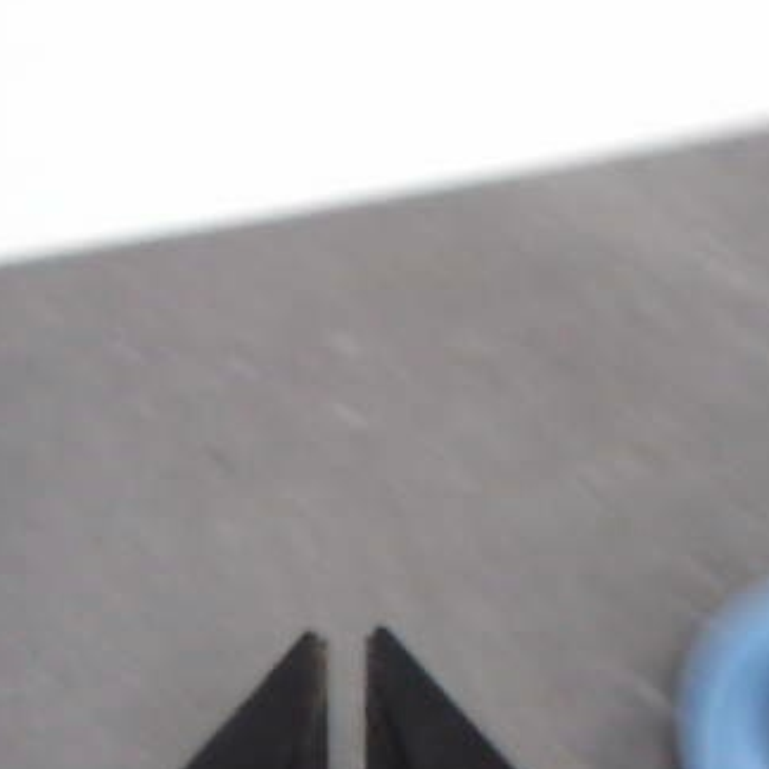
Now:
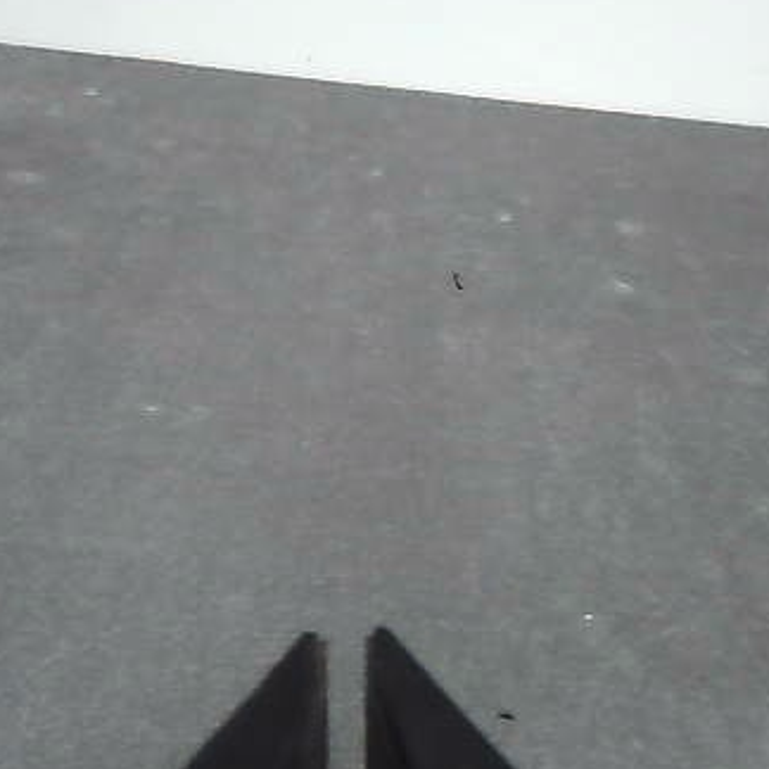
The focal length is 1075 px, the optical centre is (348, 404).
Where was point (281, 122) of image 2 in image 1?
[36, 319]
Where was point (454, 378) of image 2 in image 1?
[230, 560]
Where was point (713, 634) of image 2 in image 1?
hidden
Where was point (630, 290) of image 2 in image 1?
[355, 417]
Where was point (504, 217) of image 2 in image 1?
[244, 368]
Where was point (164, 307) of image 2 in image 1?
out of view
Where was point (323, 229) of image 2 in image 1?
[97, 435]
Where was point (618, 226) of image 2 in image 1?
[338, 347]
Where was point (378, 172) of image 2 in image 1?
[131, 351]
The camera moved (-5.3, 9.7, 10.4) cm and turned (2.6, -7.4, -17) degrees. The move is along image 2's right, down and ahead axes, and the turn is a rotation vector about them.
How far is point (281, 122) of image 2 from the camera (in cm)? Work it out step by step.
Same point in image 1: (36, 319)
Lens distortion: small
With the camera's turn undone = (36, 319) rotated by (-2.6, 7.4, 17) degrees = (211, 304)
Parallax in y = 304 - 122 = 182 px
Pixels from centre = 304 - 404 = -100 px
Depth = (focal length * move down - pixels from centre * move ahead) / parallax = (1075 * 9.7 - (-100) * 10.4) / 182 = (10427.5 - (-1040)) / 182 = 11467.5 / 182 = 63.0 cm
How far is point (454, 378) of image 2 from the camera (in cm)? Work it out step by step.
Same point in image 1: (230, 560)
Lens distortion: small
With the camera's turn undone = (230, 560) rotated by (-2.6, 7.4, 17) degrees = (319, 587)
Parallax in y = 587 - 378 = 209 px
Pixels from centre = 587 - 404 = 183 px
Depth = (focal length * move down - pixels from centre * move ahead) / parallax = (1075 * 9.7 - 183 * 10.4) / 209 = (10427.5 - 1903.2) / 209 = 8524.3 / 209 = 40.8 cm
